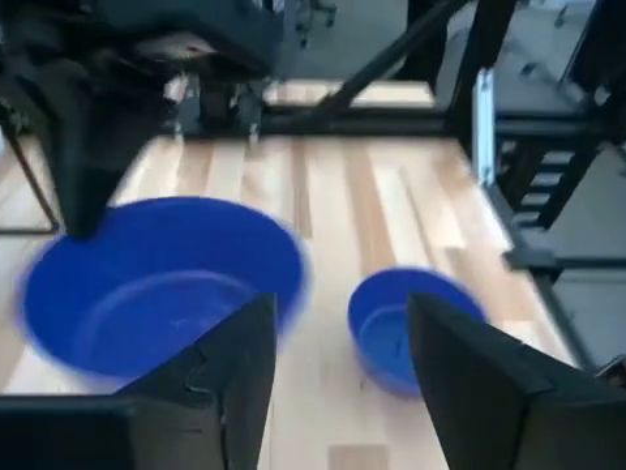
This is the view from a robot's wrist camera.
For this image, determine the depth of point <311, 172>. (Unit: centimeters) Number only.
59.1
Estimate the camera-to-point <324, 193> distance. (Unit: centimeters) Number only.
55.8
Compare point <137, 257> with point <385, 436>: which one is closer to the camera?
point <137, 257>
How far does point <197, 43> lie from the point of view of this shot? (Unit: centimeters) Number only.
15.8
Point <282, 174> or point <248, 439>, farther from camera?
point <282, 174>
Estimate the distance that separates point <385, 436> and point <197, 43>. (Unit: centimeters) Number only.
30.8
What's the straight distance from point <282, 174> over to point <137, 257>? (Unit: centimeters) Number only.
38.3
